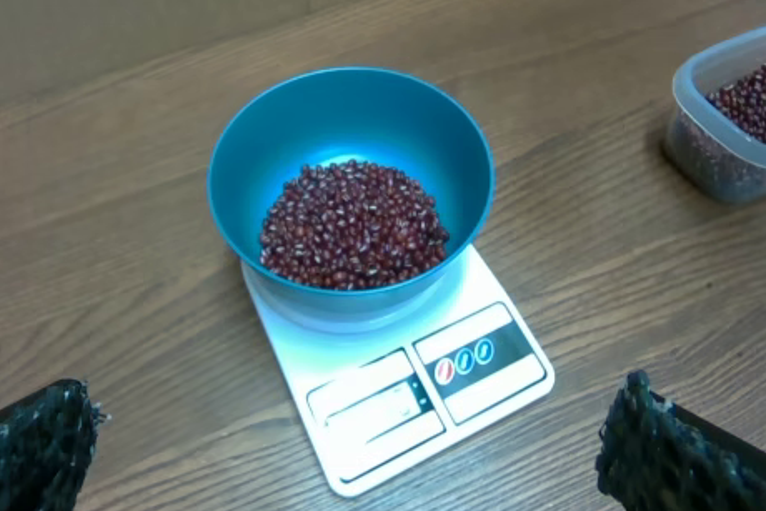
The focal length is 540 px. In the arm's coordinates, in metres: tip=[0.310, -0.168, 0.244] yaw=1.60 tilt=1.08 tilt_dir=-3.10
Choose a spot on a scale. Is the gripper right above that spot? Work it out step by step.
Scale: at (410, 375)
Spot straight below the gripper: below the picture
Offset right in the picture ≈ 0.030 m
Offset up in the picture ≈ 0.088 m
Picture right, in the arm's axes = (cos(yaw), sin(yaw)) = (cos(1.60), sin(1.60)) = (-0.029, 1.000)
Picture up, in the arm's axes = (-sin(yaw), cos(yaw)) = (-1.000, -0.029)
Move = offset right × picture right + offset up × picture up = 0.030 × (-0.029, 1.000) + 0.088 × (-1.000, -0.029) = (-0.089, 0.027) m
Goal = tip + move = (0.310, -0.168) + (-0.089, 0.027) = (0.221, -0.141) m
Length of the move = √((-0.089)² + 0.027²) = 0.093 m
Lined up (within 0.02 m)? 0.093 ≥ 0.02, so no
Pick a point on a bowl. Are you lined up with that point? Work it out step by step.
Bowl: at (365, 114)
Spot straight below the gripper: below the picture
Offset right in the picture ≈ 0.002 m
Offset up in the picture ≈ 0.256 m
Picture right, in the arm's axes = (cos(yaw), sin(yaw)) = (cos(1.60), sin(1.60)) = (-0.029, 1.000)
Picture up, in the arm's axes = (-sin(yaw), cos(yaw)) = (-1.000, -0.029)
Move = offset right × picture right + offset up × picture up = 0.002 × (-0.029, 1.000) + 0.256 × (-1.000, -0.029) = (-0.256, -0.005) m
Goal = tip + move = (0.310, -0.168) + (-0.256, -0.005) = (0.054, -0.173) m
Length of the move = √((-0.256)² + (-0.005)²) = 0.256 m
Lined up (within 0.02 m)? 0.256 ≥ 0.02, so no
